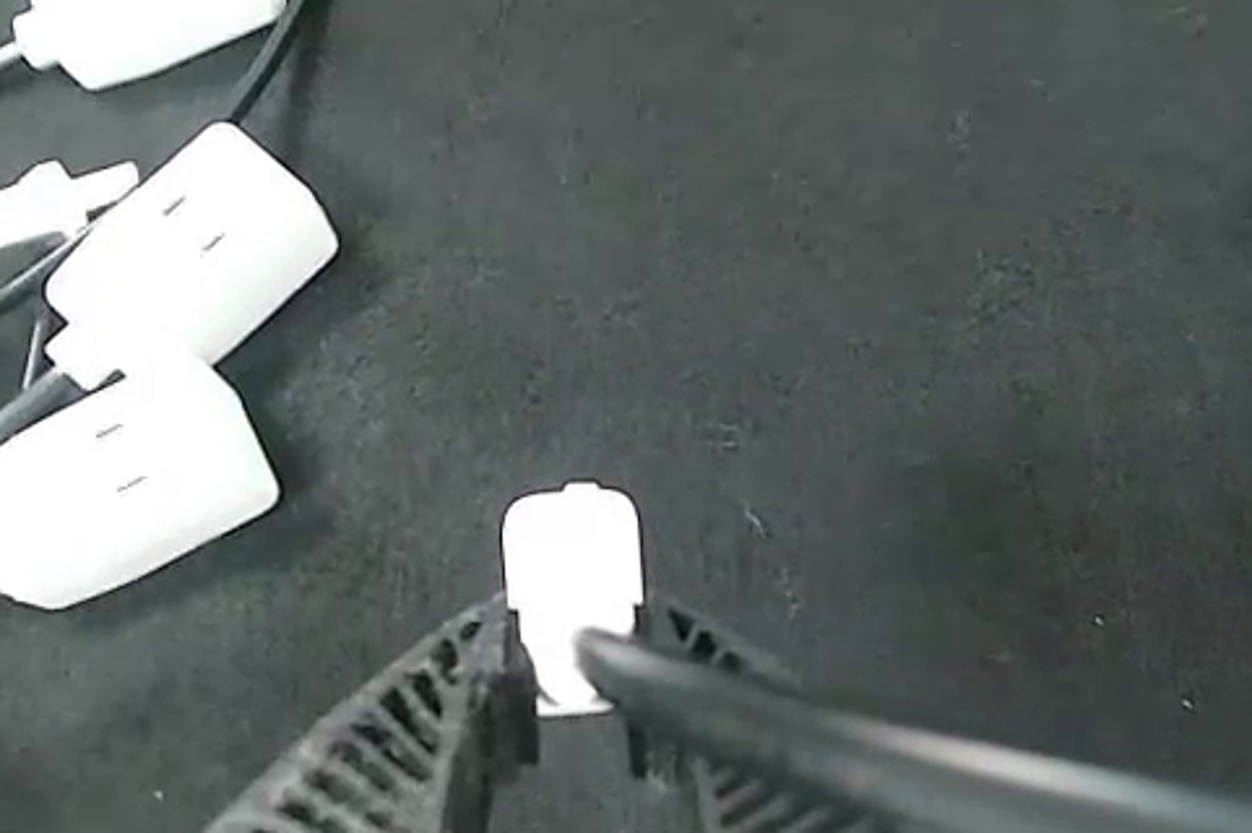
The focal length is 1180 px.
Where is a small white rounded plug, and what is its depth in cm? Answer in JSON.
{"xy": [573, 553], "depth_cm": 13.3}
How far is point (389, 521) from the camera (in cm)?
22.1
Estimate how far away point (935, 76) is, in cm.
23.8
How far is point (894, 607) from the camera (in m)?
0.21
